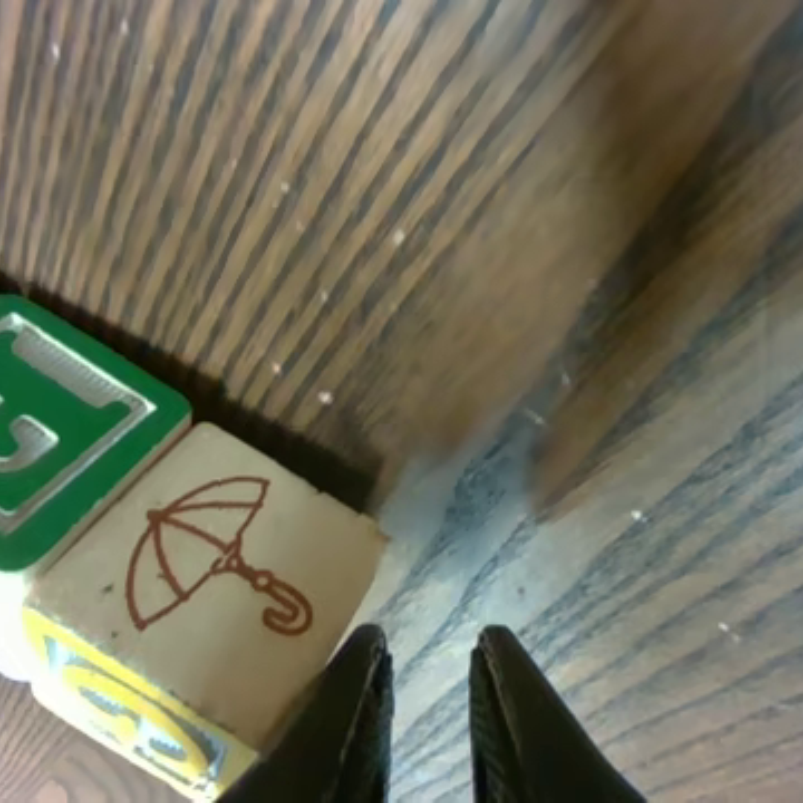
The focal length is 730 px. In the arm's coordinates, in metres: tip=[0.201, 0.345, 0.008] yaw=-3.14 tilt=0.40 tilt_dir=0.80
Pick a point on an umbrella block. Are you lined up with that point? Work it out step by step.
Umbrella block: pixel (215, 567)
Spot straight below the gripper: (458, 562)
Gap right in the image ≈ -0.024 m
Gap up in the image ≈ 0.017 m
Image right, in the arm's axes = (cos(yaw), sin(yaw)) = (cos(-3.14), sin(-3.14)) = (-1.000, -0.002)
Image up, in the arm's axes = (-sin(yaw), cos(yaw)) = (0.002, -1.000)
Move = gap right × image right + gap up × image up = -0.024 × (-1.000, -0.002) + 0.017 × (0.002, -1.000) = (0.024, -0.017) m
Target = tip + move = (0.201, 0.345) + (0.024, -0.017) = (0.225, 0.328) m
Length of the move = √(0.024² + (-0.017)²) = 0.029 m
Lined up (within 0.02 m)? 0.029 ≥ 0.02, so no
